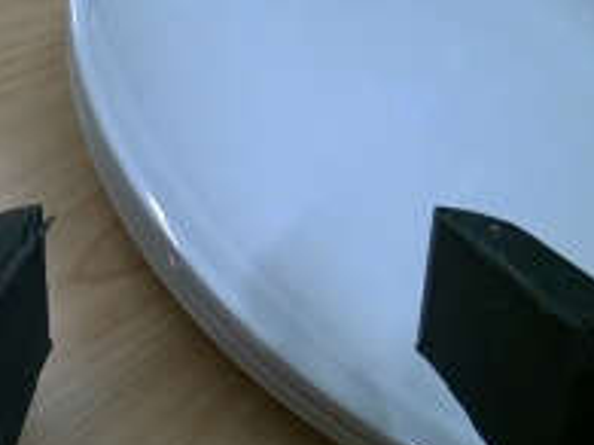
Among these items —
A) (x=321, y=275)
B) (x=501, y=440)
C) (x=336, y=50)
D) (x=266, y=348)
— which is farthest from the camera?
(x=336, y=50)

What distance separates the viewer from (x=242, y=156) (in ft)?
0.500

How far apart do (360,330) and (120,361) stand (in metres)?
0.047

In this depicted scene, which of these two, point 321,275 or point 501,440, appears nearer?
point 501,440

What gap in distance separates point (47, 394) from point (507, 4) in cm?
19.2

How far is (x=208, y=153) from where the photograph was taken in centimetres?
14.7

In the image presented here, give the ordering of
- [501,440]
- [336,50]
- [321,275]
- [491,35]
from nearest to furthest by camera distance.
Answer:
[501,440], [321,275], [336,50], [491,35]

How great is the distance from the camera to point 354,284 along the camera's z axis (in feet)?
0.474

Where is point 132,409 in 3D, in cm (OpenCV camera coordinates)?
(-3.1, 3.5, 12.0)

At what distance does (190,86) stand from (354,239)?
0.171 feet

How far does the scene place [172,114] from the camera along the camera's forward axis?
147 millimetres

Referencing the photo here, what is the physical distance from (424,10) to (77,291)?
144mm

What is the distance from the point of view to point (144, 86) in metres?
0.145

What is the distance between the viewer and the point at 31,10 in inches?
6.38

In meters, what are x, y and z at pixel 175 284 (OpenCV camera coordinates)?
(-0.022, 0.011, 0.119)

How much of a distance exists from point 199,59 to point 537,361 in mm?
111

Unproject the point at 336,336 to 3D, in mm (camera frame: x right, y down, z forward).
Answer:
(7, 23, 136)

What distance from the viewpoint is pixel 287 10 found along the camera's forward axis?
18.6 cm

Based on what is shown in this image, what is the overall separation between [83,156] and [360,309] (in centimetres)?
6.9

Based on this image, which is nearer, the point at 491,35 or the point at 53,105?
the point at 53,105

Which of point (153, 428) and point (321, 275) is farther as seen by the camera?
point (321, 275)

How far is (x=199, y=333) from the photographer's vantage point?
0.444ft

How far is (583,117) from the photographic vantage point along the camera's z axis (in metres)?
0.220
